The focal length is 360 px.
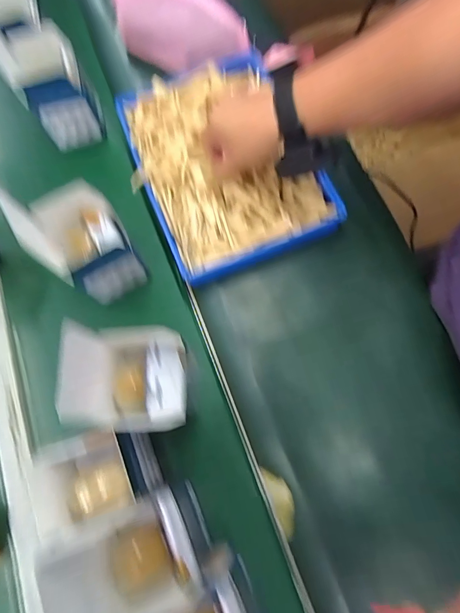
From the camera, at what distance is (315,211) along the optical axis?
48.0 cm

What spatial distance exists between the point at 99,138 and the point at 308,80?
375 mm

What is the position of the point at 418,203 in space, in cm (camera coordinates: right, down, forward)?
(38.6, -21.2, 74.3)

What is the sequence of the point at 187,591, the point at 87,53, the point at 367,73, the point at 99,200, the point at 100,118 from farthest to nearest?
the point at 87,53, the point at 100,118, the point at 99,200, the point at 367,73, the point at 187,591

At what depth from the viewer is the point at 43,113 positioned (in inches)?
20.95

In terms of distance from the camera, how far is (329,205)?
1.563ft

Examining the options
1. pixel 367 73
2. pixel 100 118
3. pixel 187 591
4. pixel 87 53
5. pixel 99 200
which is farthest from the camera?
pixel 87 53

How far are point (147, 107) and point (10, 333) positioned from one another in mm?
386

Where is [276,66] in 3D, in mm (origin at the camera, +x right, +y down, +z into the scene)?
(74, -384, 578)

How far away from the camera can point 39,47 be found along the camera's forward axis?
52.7 cm

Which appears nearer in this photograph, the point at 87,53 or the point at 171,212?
the point at 171,212

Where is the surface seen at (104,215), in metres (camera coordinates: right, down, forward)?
(-0.156, -0.113, 0.451)

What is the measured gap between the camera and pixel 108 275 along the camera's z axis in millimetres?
461

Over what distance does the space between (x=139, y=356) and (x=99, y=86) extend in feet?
2.991

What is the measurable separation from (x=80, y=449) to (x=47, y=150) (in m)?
0.770

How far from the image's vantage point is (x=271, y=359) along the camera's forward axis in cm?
49.1

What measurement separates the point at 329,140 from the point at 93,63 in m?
0.898

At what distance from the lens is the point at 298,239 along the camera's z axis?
1.564 feet

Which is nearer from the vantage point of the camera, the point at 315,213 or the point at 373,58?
the point at 373,58

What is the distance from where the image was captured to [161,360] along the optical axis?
1.295 ft

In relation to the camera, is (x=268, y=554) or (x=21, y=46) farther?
(x=268, y=554)

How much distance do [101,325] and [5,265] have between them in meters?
0.189

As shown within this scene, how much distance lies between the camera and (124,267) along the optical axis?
46.4cm
